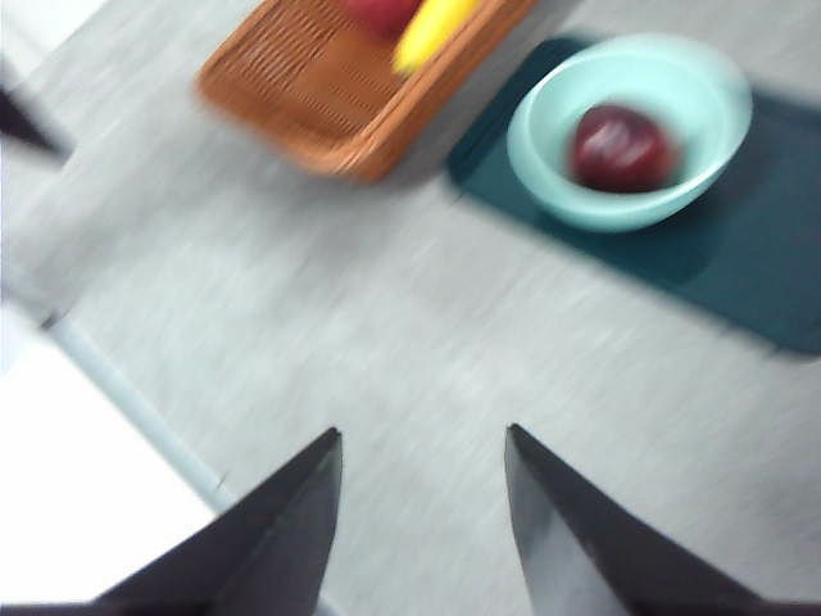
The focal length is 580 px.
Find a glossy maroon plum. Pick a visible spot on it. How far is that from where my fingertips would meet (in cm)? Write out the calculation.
Where the fingertips would meet: pixel (425, 445), depth ≈ 12.3 cm
Glossy maroon plum: pixel (620, 153), depth ≈ 32.4 cm
Forward = object depth - fingertip depth = 32.4 - 12.3 = 20.1 cm
Right of the fingertips ≈ 11.0 cm
Down from the fingertips ≈ -11.5 cm
Straight-line distance = sqrt(forward^2 + right^2 + down^2) = sqrt(20.1^2 + 11.0^2 + (-11.5)^2) = 25.6 cm
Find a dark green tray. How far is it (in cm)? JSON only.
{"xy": [739, 253], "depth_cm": 33.3}
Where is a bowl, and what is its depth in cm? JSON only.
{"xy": [674, 80], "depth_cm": 35.1}
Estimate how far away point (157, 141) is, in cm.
54.2
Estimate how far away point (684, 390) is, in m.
0.312
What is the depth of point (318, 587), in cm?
10.6
